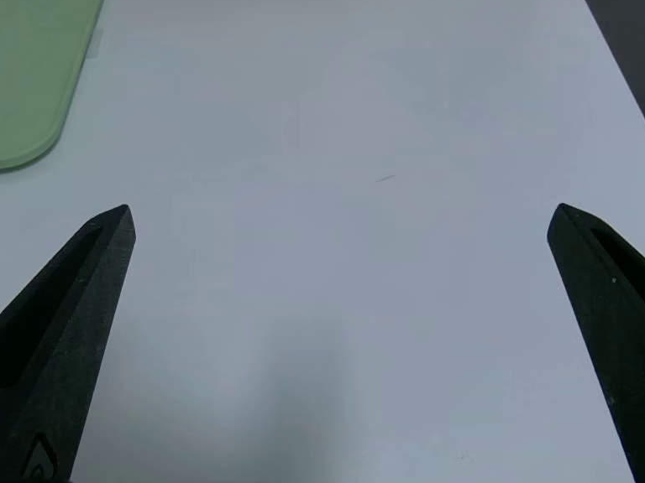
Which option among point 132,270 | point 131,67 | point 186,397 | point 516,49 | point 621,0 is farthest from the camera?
point 621,0

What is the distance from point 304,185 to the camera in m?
0.325

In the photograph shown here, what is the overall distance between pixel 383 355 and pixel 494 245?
102 millimetres

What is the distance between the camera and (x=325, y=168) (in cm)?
33.5

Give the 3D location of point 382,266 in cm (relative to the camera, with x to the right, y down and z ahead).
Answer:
(3.2, 1.4, 30.2)

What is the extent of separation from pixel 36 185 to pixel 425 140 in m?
0.239

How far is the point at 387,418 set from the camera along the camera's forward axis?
25.5cm

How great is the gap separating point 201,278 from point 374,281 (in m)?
0.091

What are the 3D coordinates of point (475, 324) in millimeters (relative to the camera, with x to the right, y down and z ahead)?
(80, 44, 291)

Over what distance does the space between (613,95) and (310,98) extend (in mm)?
234

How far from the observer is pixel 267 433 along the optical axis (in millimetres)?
242

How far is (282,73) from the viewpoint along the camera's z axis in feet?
1.238

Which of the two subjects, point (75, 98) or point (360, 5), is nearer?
point (75, 98)

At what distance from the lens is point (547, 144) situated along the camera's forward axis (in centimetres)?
38.0

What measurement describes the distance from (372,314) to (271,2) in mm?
271

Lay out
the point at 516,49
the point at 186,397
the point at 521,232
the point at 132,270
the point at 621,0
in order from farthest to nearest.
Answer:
the point at 621,0 → the point at 516,49 → the point at 521,232 → the point at 132,270 → the point at 186,397

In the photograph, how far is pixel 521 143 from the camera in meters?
0.376

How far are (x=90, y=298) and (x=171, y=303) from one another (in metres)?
0.182

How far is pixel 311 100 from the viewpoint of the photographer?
36.7 cm

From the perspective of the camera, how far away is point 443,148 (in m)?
0.361

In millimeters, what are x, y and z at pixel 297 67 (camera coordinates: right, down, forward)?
(-18, -122, 383)

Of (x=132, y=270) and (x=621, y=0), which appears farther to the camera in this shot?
(x=621, y=0)

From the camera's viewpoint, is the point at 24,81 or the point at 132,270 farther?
the point at 24,81
